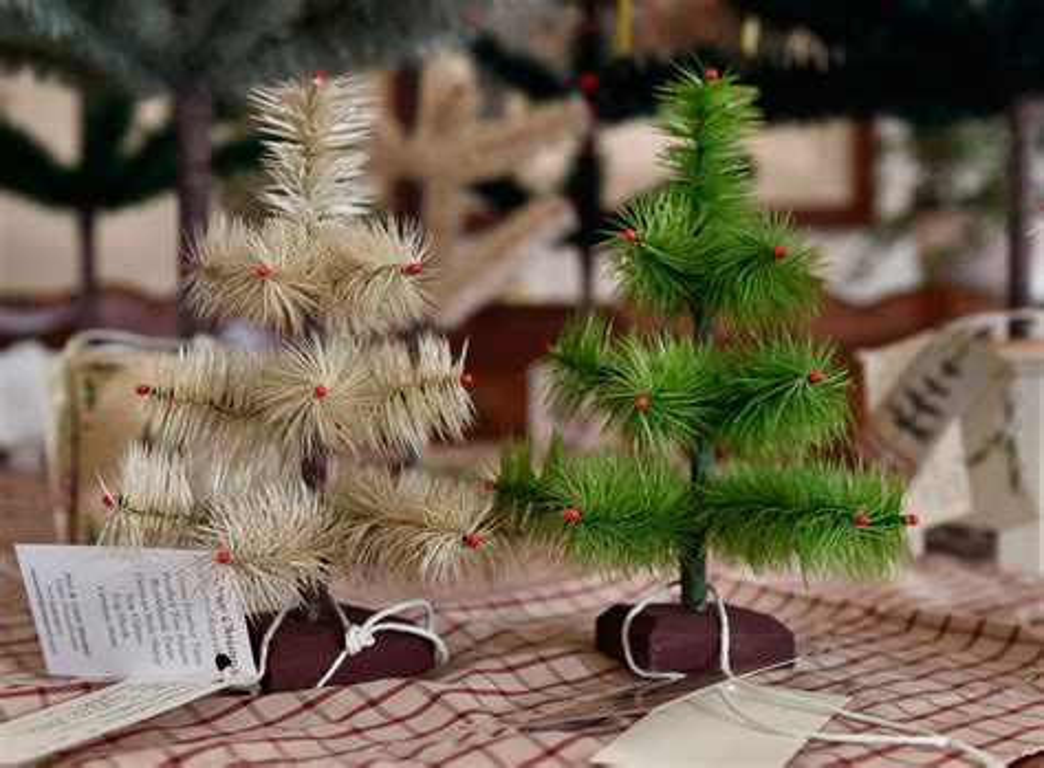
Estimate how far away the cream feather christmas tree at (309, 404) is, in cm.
58.5
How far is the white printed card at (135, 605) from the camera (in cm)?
58.8
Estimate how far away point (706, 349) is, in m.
0.604
